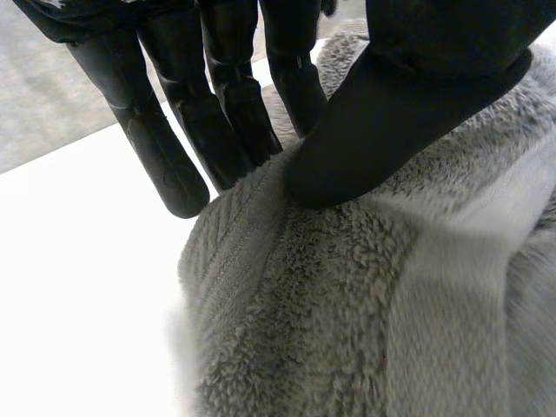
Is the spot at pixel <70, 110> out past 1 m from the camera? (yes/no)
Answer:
No.
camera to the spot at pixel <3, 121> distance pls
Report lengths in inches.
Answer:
The camera is 22.4 in from the spot at pixel <3, 121>.
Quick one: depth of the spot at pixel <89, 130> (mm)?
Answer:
Estimated at 654 mm.
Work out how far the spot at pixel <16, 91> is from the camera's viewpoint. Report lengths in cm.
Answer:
I'd estimate 56.9 cm.
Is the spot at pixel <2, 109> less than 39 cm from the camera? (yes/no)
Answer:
No.
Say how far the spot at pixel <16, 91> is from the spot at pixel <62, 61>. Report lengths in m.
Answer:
That's roughly 0.091 m.
